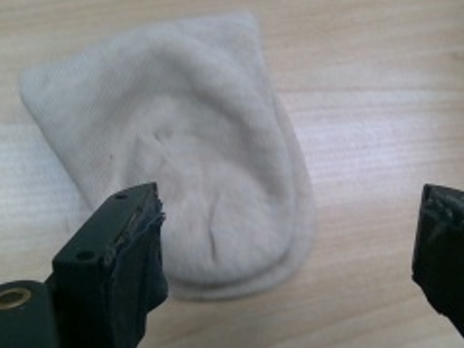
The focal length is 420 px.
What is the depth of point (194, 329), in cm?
15.6
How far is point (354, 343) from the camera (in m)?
0.164
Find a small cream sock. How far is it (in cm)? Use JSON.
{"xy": [196, 169], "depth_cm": 16.4}
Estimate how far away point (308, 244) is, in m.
0.167
